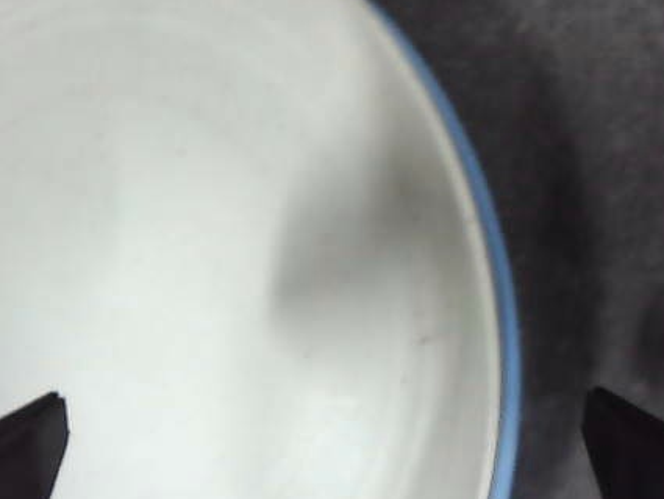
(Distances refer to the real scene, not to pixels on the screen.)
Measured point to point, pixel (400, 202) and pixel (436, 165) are 1.3 centimetres apart.
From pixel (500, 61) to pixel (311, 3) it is 4.2 centimetres.
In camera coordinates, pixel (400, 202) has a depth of 15.0 centimetres.
